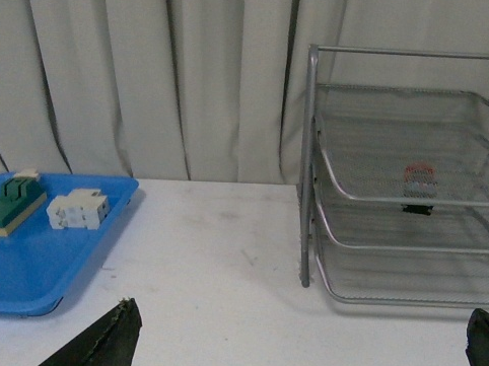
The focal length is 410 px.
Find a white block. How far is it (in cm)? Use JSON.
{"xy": [76, 210], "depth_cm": 58.3}
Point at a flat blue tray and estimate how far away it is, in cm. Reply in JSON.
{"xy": [7, 265], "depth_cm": 52.3}
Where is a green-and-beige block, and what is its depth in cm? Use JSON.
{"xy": [7, 202], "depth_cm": 60.4}
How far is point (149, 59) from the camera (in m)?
0.61
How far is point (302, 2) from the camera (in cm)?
56.4
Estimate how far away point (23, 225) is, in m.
0.60
